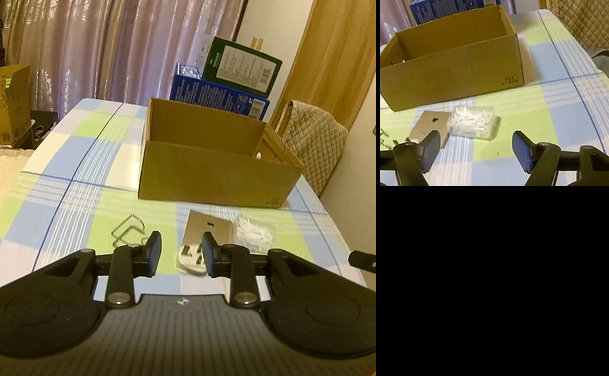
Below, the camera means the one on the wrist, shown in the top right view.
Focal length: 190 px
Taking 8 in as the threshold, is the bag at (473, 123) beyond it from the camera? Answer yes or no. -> Yes
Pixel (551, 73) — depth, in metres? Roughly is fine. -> About 0.46 m
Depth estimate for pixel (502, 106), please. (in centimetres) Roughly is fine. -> About 41 cm
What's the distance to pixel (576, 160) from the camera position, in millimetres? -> About 86 mm
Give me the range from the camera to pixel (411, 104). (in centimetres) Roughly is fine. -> About 45 cm
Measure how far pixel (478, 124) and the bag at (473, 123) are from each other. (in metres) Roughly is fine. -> About 0.01 m
